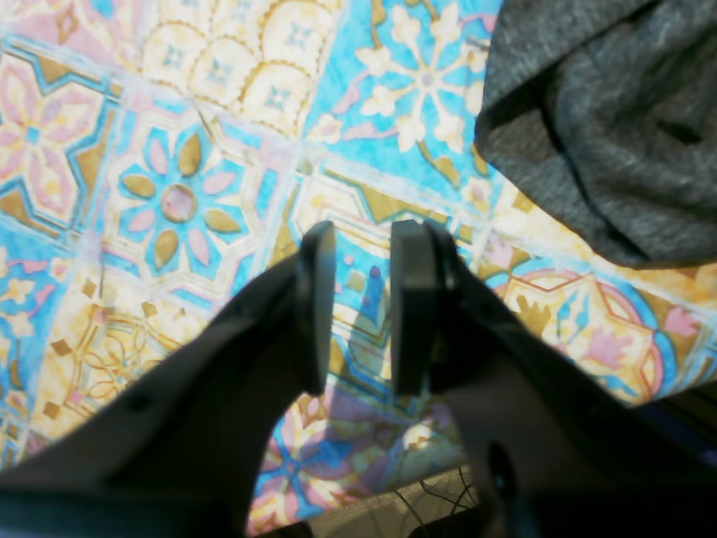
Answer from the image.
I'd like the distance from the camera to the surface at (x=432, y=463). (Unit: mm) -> 169 millimetres
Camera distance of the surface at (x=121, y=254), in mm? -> 198 millimetres
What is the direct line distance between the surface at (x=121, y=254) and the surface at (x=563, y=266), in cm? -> 19.9 centimetres
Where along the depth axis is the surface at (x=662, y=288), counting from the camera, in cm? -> 15.2 centimetres
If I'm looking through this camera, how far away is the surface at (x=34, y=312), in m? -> 0.209 metres
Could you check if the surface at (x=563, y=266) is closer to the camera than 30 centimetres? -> yes
